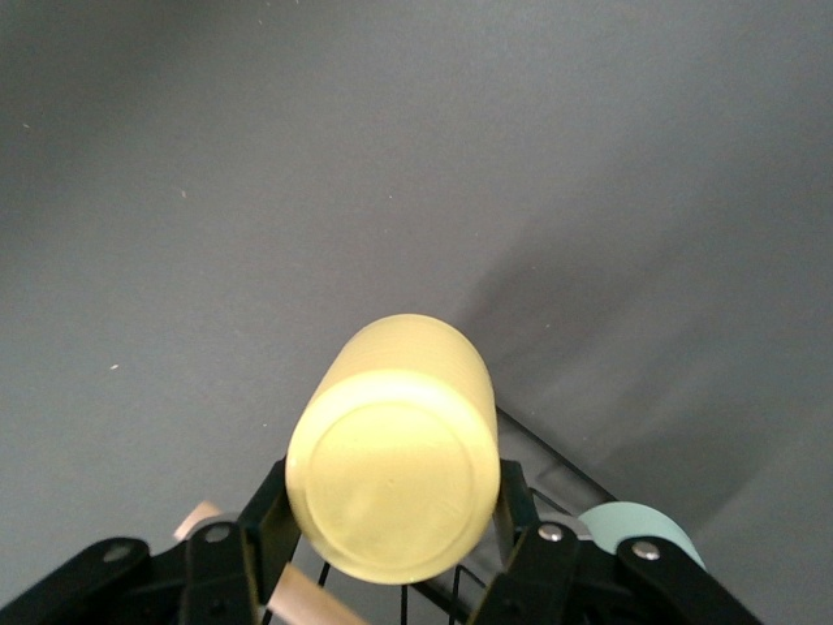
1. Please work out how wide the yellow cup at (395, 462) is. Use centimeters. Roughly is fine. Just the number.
6
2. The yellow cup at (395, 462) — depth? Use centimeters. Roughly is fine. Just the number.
13
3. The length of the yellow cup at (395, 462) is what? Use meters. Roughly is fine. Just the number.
0.09
